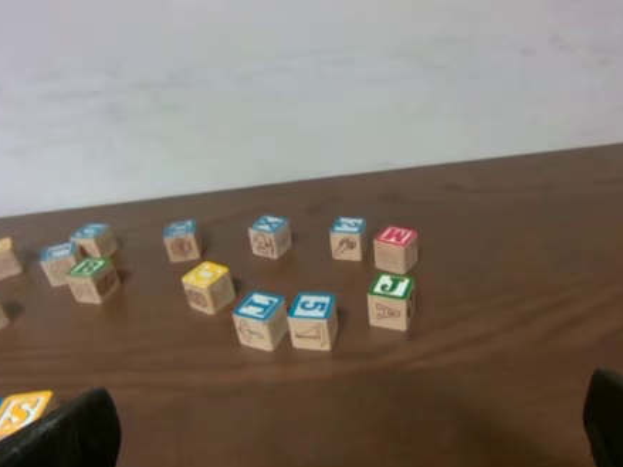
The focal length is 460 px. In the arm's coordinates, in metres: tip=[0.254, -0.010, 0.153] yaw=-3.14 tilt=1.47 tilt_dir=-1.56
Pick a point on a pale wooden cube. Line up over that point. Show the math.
Pale wooden cube: at (398, 240)
Where the gripper would land: below the picture
Gap right in the picture ≈ 0.038 m
Gap up in the picture ≈ 0.293 m
Picture right, in the arm's axes = (cos(yaw), sin(yaw)) = (cos(-3.14), sin(-3.14)) = (-1.000, -0.002)
Picture up, in the arm's axes = (-sin(yaw), cos(yaw)) = (0.002, -1.000)
Move = gap right * picture right + gap up * picture up = 0.038 * (-1.000, -0.002) + 0.293 * (0.002, -1.000) = (-0.037, -0.293) m
Target = tip + move = (0.254, -0.010) + (-0.037, -0.293) = (0.217, -0.303) m
Length of the move = sqrt((-0.037)^2 + (-0.293)^2) = 0.295 m
Already lined up (within 0.02 m)? 0.295 >= 0.02, so no
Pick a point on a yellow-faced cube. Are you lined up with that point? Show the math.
Yellow-faced cube: at (209, 291)
Where the gripper would land: below the picture
Gap right in the picture ≈ -0.121 m
Gap up in the picture ≈ 0.244 m
Picture right, in the arm's axes = (cos(yaw), sin(yaw)) = (cos(-3.14), sin(-3.14)) = (-1.000, -0.002)
Picture up, in the arm's axes = (-sin(yaw), cos(yaw)) = (0.002, -1.000)
Move = gap right * picture right + gap up * picture up = -0.121 * (-1.000, -0.002) + 0.244 * (0.002, -1.000) = (0.121, -0.244) m
Target = tip + move = (0.254, -0.010) + (0.121, -0.244) = (0.375, -0.254) m
Length of the move = sqrt(0.121^2 + (-0.244)^2) = 0.272 m
Lined up (within 0.02 m)? 0.272 >= 0.02, so no
